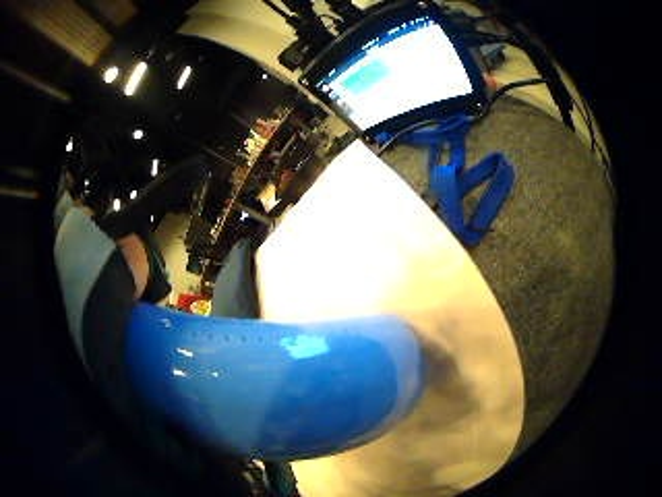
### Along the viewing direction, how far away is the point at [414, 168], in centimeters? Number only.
9.9

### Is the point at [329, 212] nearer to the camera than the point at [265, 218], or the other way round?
point at [329, 212]

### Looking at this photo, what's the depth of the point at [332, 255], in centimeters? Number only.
12.4

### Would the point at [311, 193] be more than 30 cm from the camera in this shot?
No

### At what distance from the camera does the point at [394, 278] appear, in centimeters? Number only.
7.5

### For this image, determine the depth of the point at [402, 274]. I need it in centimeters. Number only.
7.2

